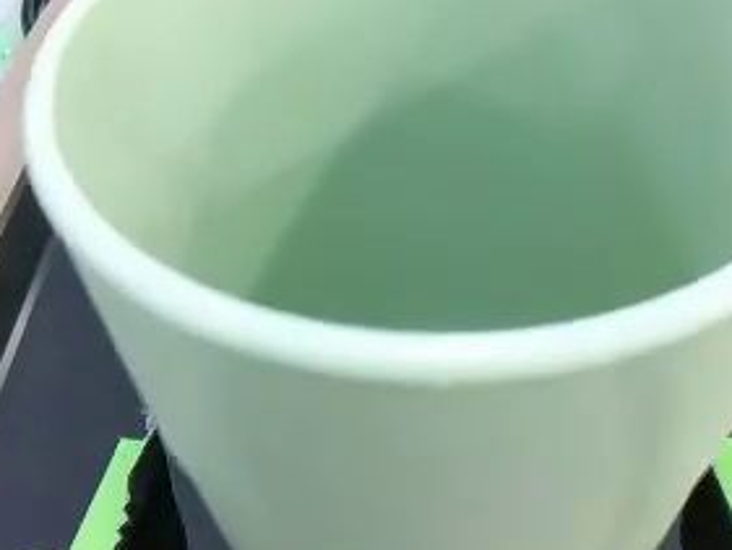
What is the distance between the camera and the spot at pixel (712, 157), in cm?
10.2 centimeters
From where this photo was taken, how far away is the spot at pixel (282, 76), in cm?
11.7 centimeters
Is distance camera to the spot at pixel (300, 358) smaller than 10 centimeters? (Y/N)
Y
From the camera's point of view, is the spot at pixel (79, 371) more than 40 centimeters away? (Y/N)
N
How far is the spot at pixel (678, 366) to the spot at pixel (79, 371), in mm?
236 millimeters
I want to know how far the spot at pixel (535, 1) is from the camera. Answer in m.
0.113 meters
